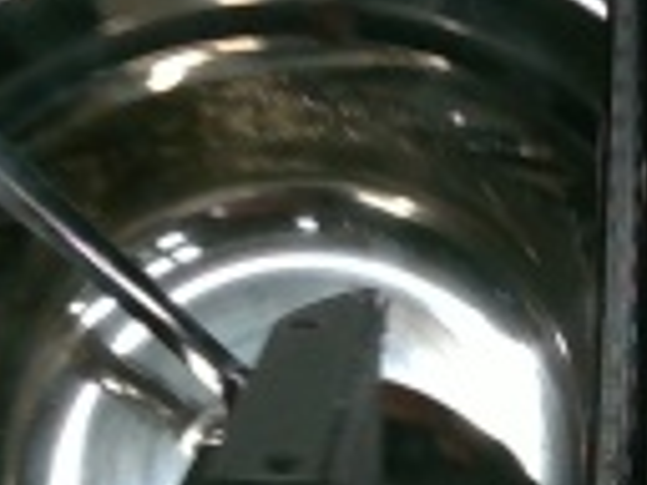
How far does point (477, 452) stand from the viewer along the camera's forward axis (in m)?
0.149

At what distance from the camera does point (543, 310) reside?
0.547 ft

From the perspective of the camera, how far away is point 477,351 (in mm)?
170

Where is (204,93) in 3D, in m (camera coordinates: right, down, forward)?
(-0.016, -0.021, 0.163)

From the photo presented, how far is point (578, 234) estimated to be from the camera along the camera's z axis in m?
0.158

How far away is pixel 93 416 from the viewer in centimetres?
16.9

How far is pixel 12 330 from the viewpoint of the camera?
0.163 meters

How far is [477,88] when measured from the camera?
0.158 meters

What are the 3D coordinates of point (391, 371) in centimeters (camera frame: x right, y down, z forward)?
(1.1, 2.0, 17.0)

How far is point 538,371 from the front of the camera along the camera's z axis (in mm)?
167

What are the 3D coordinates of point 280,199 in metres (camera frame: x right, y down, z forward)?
(-0.006, -0.006, 0.175)

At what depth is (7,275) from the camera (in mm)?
161
